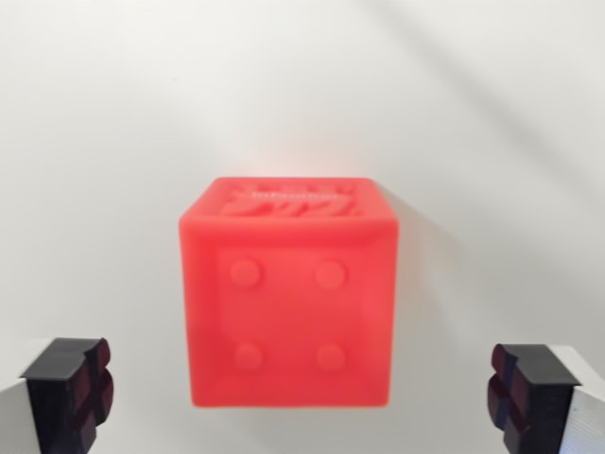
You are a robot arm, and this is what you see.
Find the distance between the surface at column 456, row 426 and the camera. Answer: The depth is 0.185 m.
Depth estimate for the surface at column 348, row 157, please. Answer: It's roughly 0.155 m from the lens.
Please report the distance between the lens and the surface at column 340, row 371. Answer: I'd say 0.127 m.
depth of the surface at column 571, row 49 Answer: 0.146 m.
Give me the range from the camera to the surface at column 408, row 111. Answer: 0.151 m or so.
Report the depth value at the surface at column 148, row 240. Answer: The surface at column 148, row 240 sits about 0.163 m away.
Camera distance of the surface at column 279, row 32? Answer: Approximately 0.145 m.
